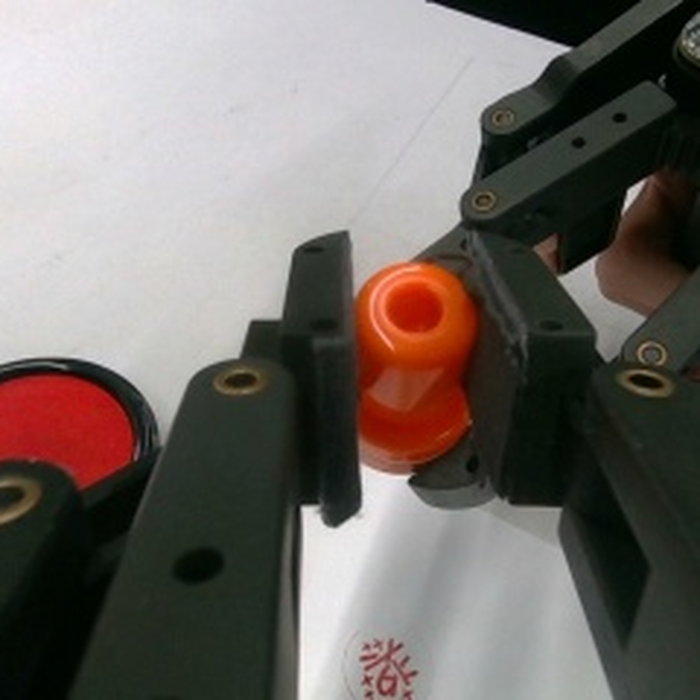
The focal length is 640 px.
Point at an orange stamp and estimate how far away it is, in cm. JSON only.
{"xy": [412, 363], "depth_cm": 9.7}
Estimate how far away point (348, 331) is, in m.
0.082
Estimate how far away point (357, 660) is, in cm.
16.5
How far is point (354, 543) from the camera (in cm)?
18.5
